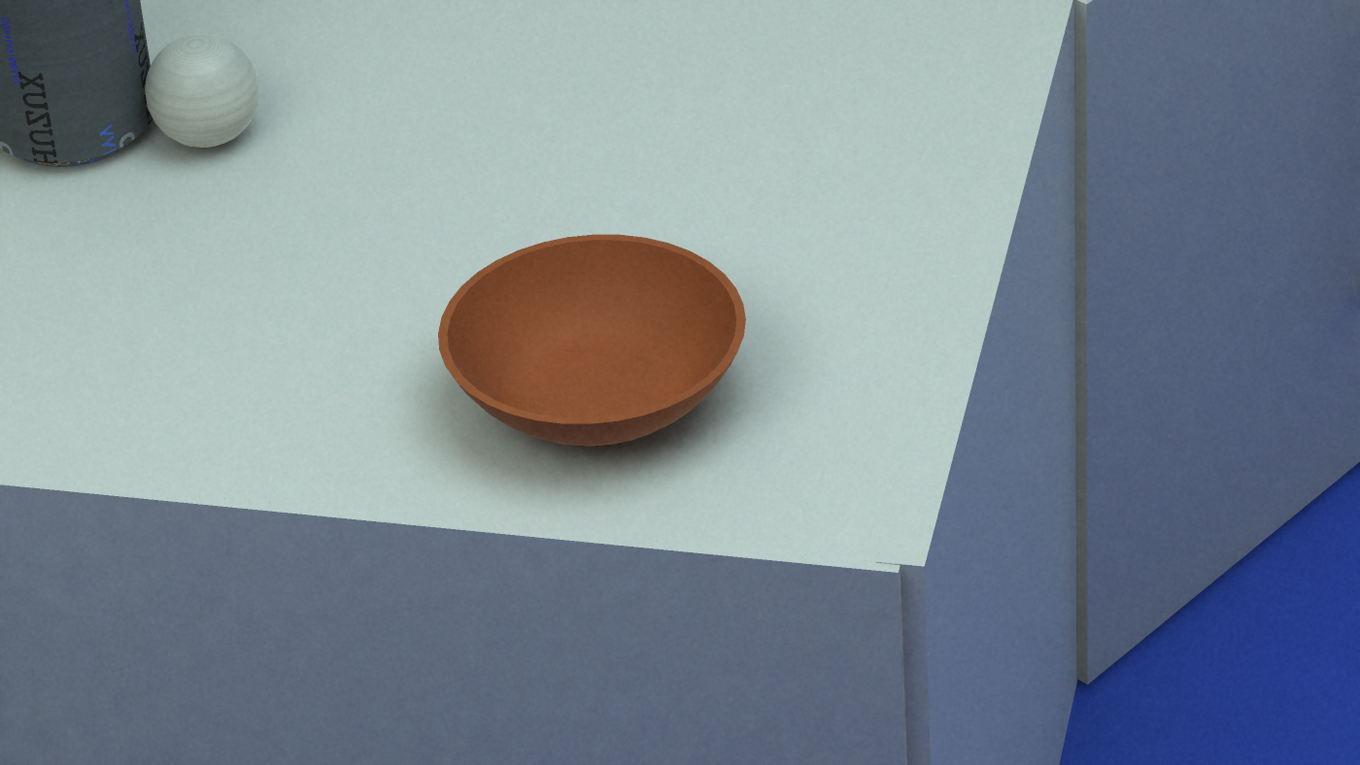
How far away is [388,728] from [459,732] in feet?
0.08

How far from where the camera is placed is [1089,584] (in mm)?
1798

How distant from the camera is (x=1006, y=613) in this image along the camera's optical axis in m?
1.59

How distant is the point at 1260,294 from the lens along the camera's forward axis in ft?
5.93

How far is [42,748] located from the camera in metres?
1.52

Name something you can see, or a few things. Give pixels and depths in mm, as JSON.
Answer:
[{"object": "bowl", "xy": [593, 337], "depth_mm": 1480}]

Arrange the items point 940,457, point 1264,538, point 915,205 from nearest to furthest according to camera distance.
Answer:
1. point 940,457
2. point 915,205
3. point 1264,538

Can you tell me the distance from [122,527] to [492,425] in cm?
12.3

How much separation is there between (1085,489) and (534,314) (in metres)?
0.36

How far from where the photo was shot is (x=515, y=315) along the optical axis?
1.48m

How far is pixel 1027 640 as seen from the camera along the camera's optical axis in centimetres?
166.0

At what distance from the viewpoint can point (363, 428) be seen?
1456 millimetres

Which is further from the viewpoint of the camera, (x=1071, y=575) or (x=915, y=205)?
(x=1071, y=575)

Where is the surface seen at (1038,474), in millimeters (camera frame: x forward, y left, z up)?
(1650, -131, -34)

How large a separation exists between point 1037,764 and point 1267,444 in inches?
8.31

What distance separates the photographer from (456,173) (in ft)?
5.13

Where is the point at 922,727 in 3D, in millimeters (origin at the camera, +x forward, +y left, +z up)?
(1430, -77, -109)

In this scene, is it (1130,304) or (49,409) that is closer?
(49,409)
